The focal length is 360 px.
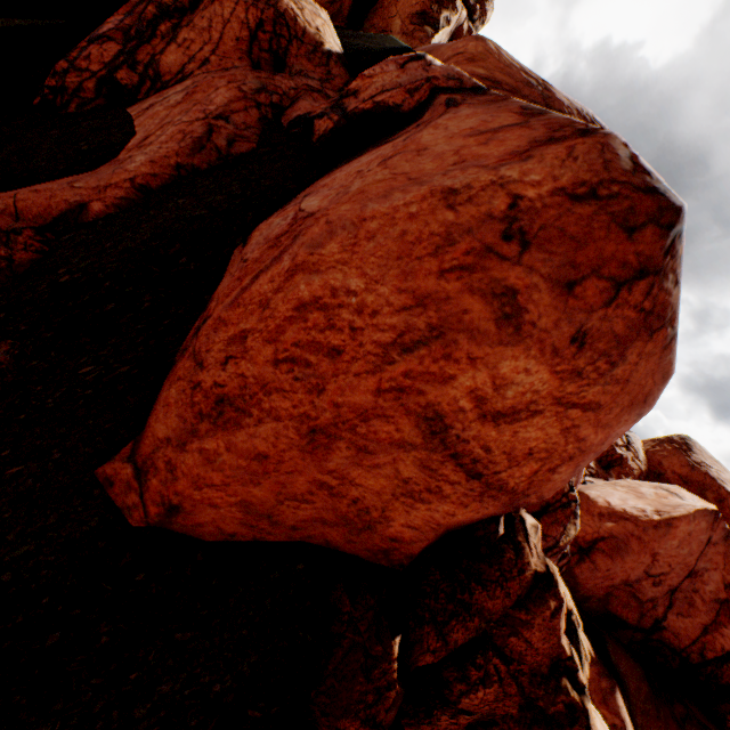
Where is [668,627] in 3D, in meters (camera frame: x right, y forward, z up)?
(22.56, 27.09, -19.52)

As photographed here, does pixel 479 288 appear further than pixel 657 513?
No

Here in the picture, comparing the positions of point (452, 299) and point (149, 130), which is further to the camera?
point (149, 130)

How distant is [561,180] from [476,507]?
263cm

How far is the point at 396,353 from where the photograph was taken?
2570 mm

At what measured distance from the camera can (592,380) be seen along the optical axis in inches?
106

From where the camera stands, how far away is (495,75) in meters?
7.53

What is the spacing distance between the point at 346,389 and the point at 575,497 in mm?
5233

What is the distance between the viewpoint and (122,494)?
3326 mm

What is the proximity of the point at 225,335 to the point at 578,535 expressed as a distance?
1193 inches

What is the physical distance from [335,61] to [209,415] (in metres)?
7.02

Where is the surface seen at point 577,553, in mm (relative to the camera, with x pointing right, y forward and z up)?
(14343, 24609, -12728)

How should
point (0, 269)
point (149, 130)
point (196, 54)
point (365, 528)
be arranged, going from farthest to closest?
point (196, 54) → point (149, 130) → point (0, 269) → point (365, 528)

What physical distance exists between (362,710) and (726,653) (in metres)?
39.8

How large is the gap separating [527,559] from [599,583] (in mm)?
28633

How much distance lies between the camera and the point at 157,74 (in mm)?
6680

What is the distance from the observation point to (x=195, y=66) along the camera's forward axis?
643 cm

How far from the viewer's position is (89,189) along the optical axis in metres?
5.04

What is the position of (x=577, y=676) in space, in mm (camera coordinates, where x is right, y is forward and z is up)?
(2094, 3594, -3072)

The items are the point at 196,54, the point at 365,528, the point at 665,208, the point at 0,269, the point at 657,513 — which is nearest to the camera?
the point at 665,208

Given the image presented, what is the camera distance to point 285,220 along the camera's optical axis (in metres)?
3.71

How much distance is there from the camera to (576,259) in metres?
2.34

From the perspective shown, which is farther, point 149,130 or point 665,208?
point 149,130
